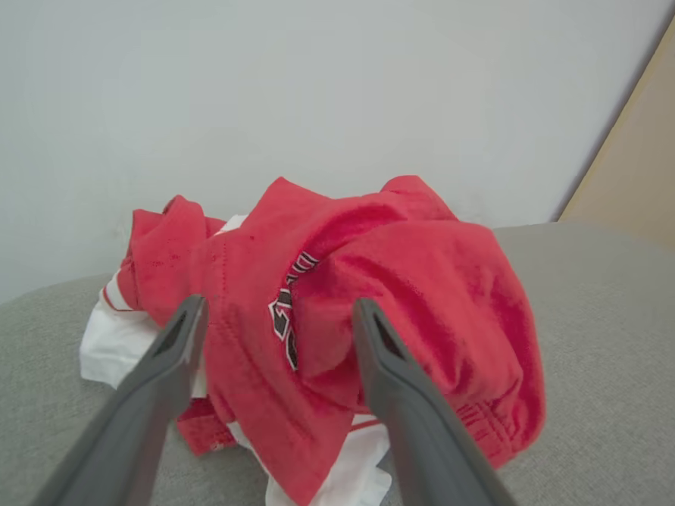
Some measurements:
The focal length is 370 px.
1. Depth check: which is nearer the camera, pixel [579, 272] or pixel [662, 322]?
pixel [662, 322]
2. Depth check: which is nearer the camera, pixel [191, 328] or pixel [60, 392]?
pixel [191, 328]
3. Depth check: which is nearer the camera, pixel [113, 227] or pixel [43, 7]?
pixel [43, 7]
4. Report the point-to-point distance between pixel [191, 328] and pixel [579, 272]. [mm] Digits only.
482
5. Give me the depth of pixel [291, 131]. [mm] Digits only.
536
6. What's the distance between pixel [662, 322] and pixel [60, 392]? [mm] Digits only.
512
